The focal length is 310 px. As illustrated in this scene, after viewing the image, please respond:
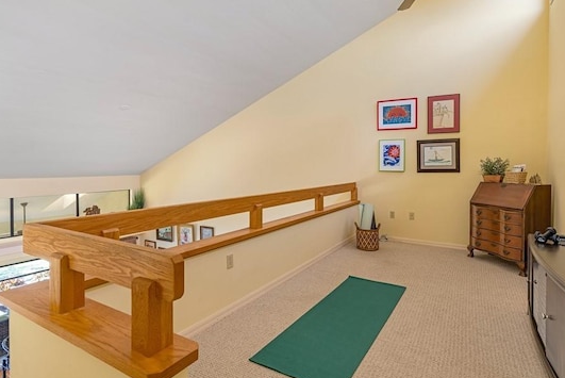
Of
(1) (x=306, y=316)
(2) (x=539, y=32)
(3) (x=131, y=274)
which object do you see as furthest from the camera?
(2) (x=539, y=32)

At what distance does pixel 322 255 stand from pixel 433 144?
2.20m

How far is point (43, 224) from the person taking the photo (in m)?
1.48

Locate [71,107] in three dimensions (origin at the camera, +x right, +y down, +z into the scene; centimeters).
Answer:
(-276, -108, 427)

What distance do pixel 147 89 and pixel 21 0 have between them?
180 cm

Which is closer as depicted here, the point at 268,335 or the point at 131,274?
the point at 131,274

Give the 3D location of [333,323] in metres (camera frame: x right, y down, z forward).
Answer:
(0.39, 1.01, 2.33)

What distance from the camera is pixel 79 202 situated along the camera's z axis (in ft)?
22.8

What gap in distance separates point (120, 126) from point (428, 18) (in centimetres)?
496

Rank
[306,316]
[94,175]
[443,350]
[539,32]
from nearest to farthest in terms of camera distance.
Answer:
[443,350], [306,316], [539,32], [94,175]

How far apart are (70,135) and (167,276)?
507 centimetres

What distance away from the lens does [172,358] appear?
922mm

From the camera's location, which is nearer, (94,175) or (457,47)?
(457,47)

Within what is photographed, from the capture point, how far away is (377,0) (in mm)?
4072

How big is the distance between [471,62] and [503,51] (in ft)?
1.19

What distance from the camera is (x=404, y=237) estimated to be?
4.57m

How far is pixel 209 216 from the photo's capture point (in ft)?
7.96

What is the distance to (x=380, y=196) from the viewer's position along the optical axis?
4.72m

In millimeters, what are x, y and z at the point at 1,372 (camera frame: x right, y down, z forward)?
(-4770, 3122, 5666)

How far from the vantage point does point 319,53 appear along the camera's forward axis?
4.94 meters

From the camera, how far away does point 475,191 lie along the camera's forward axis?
12.9 feet

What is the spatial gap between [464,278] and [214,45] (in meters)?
3.99
